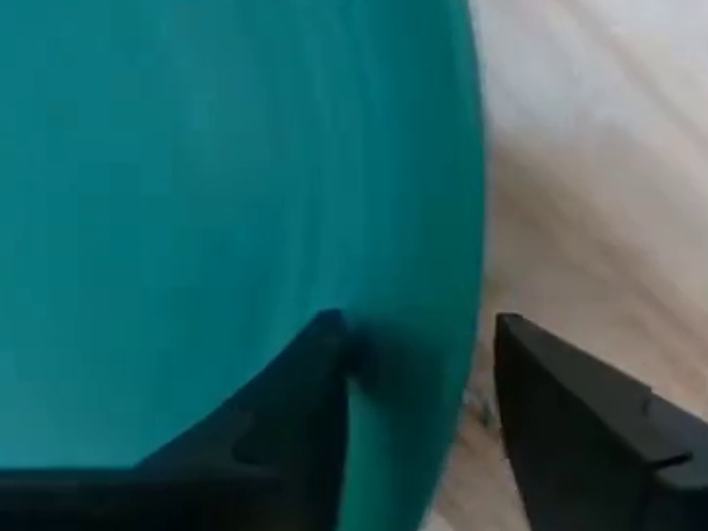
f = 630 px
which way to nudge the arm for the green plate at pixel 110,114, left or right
left
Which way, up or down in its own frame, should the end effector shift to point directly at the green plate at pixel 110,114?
up
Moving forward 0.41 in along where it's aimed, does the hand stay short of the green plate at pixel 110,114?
yes
